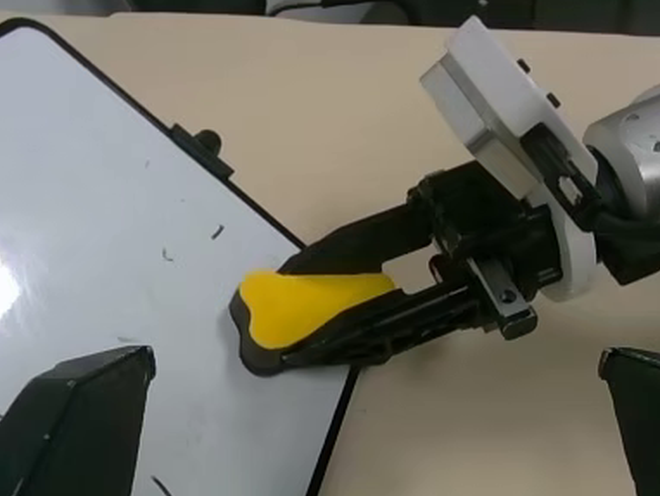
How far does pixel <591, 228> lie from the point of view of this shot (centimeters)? Depth: 22.8 cm.
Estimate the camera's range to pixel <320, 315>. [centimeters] Roughly 26.5 cm from the viewpoint.
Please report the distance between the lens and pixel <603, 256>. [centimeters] 25.8 cm or so.
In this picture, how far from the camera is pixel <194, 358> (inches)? Roughly 9.7 in from the viewpoint.
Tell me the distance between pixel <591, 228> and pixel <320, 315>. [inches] Close to 4.1 in.
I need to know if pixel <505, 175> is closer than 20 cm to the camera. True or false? false
